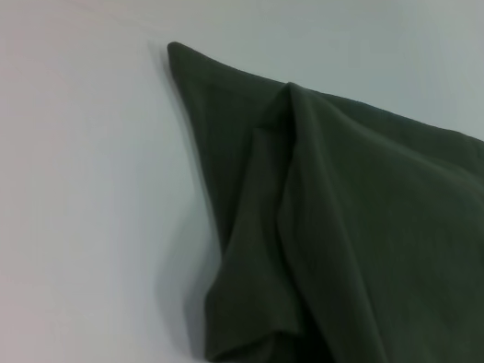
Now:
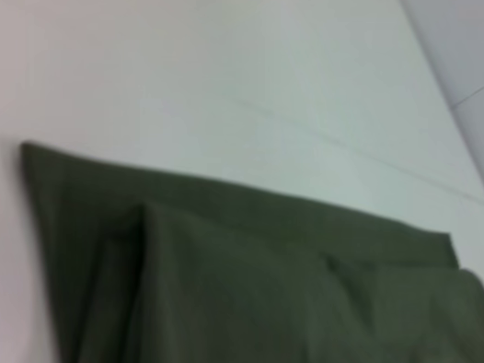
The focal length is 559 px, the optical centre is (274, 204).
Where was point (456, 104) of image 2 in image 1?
out of view
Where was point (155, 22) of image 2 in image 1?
[348, 67]
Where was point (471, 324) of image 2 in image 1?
out of view
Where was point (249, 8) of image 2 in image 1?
[441, 51]
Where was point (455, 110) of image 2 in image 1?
out of view
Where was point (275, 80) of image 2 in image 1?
[480, 122]
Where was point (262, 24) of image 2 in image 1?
[457, 66]
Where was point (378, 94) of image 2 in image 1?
out of view
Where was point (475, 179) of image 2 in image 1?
out of view
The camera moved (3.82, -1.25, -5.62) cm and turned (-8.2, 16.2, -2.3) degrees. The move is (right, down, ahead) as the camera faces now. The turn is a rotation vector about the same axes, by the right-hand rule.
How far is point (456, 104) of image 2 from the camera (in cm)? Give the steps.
Match in image 1: out of view, so can't triangulate
Depth ~ 96.4 cm
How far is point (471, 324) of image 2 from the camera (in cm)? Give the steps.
Match in image 1: out of view, so can't triangulate
Depth ~ 57.2 cm
